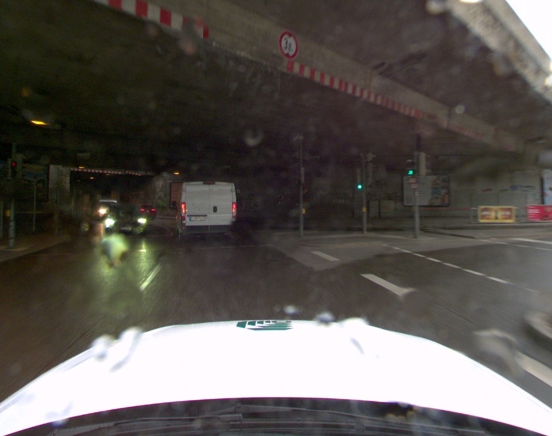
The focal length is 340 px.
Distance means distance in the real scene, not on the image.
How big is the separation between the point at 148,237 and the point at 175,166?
13.7m

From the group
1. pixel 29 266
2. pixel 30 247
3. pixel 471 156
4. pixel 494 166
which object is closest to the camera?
pixel 29 266

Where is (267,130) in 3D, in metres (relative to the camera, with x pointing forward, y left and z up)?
(13.60, 0.39, 3.55)

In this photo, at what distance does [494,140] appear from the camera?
16.5m

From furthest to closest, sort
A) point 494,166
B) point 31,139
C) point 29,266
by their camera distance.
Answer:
point 494,166, point 31,139, point 29,266

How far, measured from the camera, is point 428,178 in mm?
29558

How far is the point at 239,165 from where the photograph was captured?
1017 inches

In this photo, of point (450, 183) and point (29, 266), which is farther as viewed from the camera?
point (450, 183)

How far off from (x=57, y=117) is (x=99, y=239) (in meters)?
4.95

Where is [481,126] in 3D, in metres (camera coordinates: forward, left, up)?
(15.08, -9.02, 4.00)

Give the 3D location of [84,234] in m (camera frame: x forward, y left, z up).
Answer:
(15.54, 9.11, -0.78)

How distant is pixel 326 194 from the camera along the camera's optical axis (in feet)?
103

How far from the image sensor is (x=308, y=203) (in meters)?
31.8

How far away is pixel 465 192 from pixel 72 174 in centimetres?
3883

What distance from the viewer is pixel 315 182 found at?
31.7 metres

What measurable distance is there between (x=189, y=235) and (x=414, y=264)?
7.72 meters

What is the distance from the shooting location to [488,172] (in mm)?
28616

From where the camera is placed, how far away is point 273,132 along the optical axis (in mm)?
13836

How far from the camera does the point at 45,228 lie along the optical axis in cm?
1615

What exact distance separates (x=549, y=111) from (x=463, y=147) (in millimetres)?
3684

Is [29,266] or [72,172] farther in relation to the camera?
[72,172]

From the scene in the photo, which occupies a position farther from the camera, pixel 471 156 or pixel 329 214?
pixel 329 214

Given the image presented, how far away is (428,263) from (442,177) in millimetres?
24797
